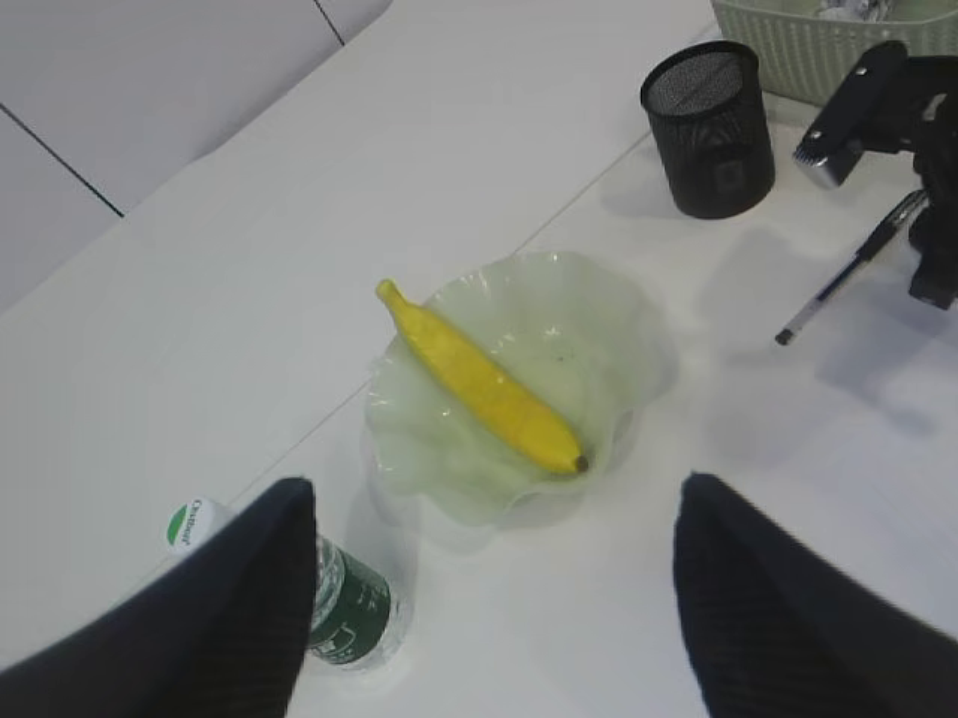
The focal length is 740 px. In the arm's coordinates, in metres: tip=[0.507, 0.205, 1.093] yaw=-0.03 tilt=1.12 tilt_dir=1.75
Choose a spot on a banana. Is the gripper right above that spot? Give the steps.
Banana: pixel (497, 400)
Spot straight below the gripper: below the image
Gap right in the image ≈ -0.119 m
Gap up in the image ≈ 0.252 m
Image right, in the arm's axes = (cos(yaw), sin(yaw)) = (cos(-0.03), sin(-0.03)) = (1.000, -0.030)
Image up, in the arm's axes = (-sin(yaw), cos(yaw)) = (0.030, 1.000)
Move = gap right × image right + gap up × image up = -0.119 × (1.000, -0.030) + 0.252 × (0.030, 1.000) = (-0.111, 0.256) m
Goal = tip + move = (0.507, 0.205) + (-0.111, 0.256) = (0.396, 0.461) m
Distance to move = √((-0.111)² + 0.256²) = 0.279 m
Lined up (within 0.02 m)? 0.279 ≥ 0.02, so no
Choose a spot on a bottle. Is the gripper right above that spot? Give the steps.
Bottle: pixel (357, 627)
Spot straight below the gripper: below the image
Gap right in the image ≈ -0.203 m
Gap up in the image ≈ 0.099 m
Image right, in the arm's axes = (cos(yaw), sin(yaw)) = (cos(-0.03), sin(-0.03)) = (1.000, -0.030)
Image up, in the arm's axes = (-sin(yaw), cos(yaw)) = (0.030, 1.000)
Move = gap right × image right + gap up × image up = -0.203 × (1.000, -0.030) + 0.099 × (0.030, 1.000) = (-0.200, 0.105) m
Goal = tip + move = (0.507, 0.205) + (-0.200, 0.105) = (0.307, 0.310) m
Distance to move = √((-0.200)² + 0.105²) = 0.226 m
Lined up (within 0.02 m)? 0.226 ≥ 0.02, so no
